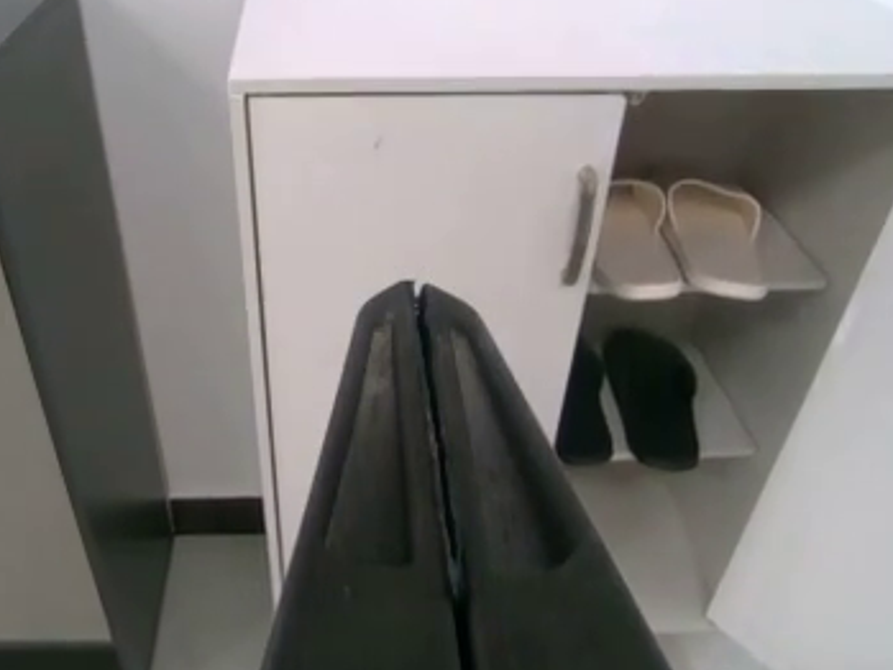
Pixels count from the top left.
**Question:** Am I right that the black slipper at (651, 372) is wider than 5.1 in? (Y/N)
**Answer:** N

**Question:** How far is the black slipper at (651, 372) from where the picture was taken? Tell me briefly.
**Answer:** Estimated at 36.2 in.

